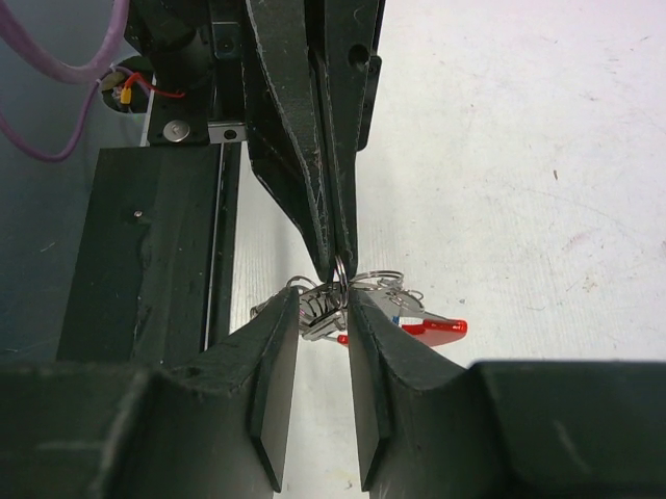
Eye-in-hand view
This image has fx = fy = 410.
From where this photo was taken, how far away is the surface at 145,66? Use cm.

Roughly 50.3 cm.

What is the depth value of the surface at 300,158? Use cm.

I'd say 14.8 cm.

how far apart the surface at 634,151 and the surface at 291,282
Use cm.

About 40.8 cm.

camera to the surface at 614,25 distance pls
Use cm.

Close to 52.8 cm.

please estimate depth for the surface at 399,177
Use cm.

Maybe 44.5 cm.

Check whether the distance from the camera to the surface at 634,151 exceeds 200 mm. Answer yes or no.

yes

